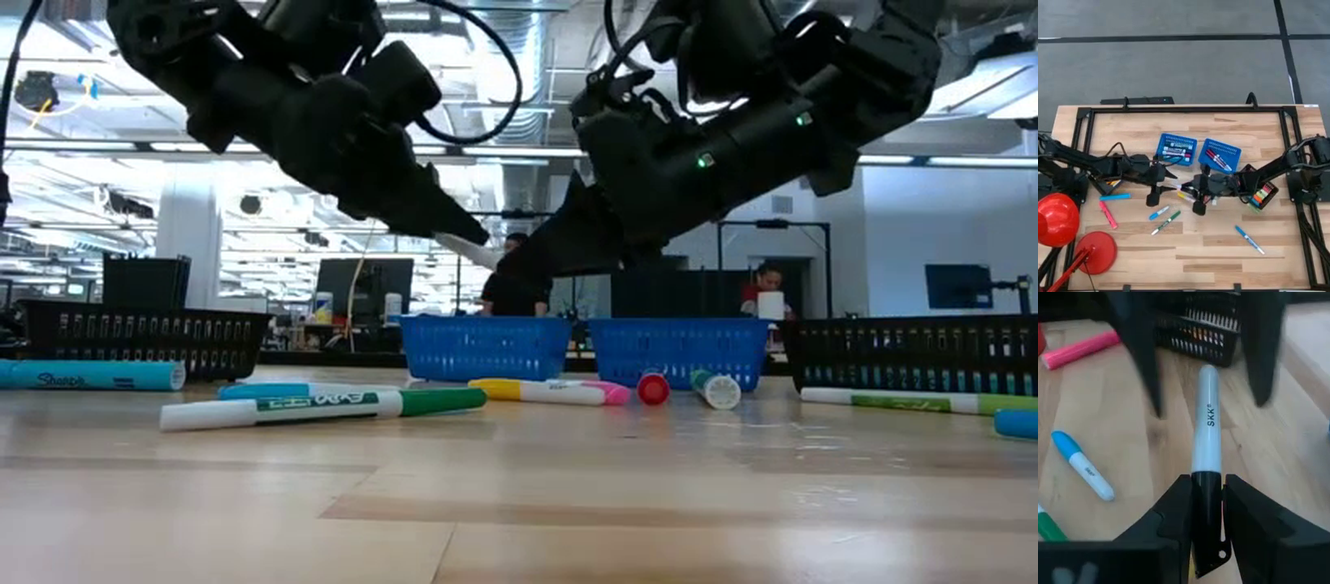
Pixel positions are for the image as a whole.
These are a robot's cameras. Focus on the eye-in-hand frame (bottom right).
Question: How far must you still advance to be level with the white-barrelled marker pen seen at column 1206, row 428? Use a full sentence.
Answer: In the pointing direction, the distance still to close between the jaws and the white-barrelled marker pen seen at column 1206, row 428 is 0.3 inches.

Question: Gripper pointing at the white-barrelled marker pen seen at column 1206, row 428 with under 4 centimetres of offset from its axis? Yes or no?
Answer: yes

